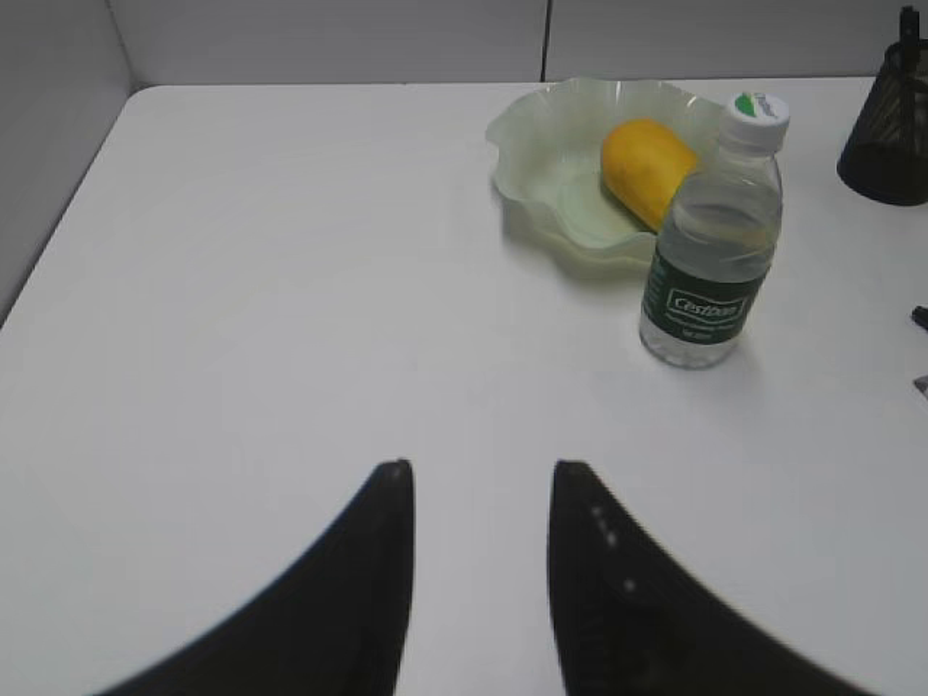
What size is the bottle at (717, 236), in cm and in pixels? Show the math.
True size ≈ 16.9 cm
Edges: (679, 365), (761, 93)
Size in the image = √((761 - 679)² + (365 - 93)²) = 284 px
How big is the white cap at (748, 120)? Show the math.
True size ≈ 3.0 cm
Edges: (723, 115), (787, 128)
Size in the image = √((787 - 723)² + (128 - 115)²) = 65 px
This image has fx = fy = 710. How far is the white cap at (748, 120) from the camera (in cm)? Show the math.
Depth = focal length × true size / size in the image = 710 × 3.0 / 65 = 32.8 cm
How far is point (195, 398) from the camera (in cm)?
43.4
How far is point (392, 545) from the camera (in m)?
0.096
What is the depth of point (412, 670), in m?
0.330
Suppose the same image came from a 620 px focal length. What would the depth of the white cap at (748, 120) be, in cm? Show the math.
Depth = focal length × true size / size in the image = 620 × 3.0 / 65 = 28.6 cm
